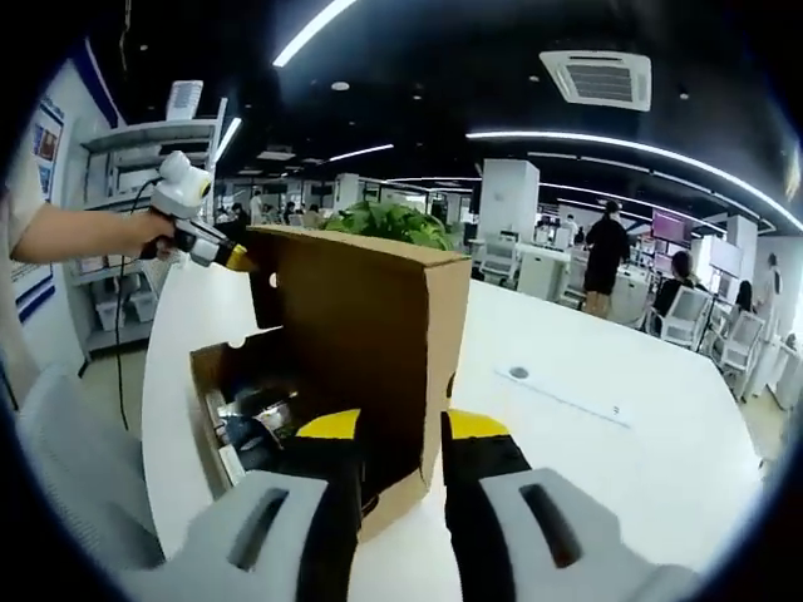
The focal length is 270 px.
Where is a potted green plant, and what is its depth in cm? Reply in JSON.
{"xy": [383, 220], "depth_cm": 63.1}
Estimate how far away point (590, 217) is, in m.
4.863
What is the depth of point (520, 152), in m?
4.370
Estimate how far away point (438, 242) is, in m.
0.723
